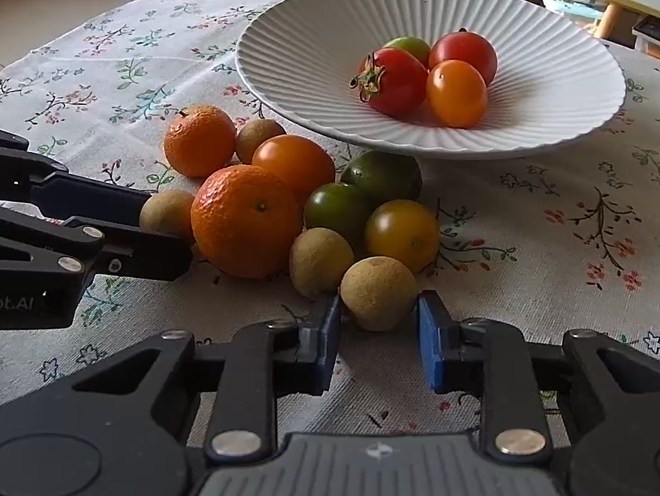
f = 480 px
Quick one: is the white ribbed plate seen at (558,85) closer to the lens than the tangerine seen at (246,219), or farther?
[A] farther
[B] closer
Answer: A
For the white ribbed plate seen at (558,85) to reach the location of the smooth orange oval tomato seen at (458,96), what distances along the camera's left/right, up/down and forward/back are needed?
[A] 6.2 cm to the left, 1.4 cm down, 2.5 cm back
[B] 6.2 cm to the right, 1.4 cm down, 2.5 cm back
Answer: A
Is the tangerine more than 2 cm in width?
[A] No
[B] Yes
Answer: B
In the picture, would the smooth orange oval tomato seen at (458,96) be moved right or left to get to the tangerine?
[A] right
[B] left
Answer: B
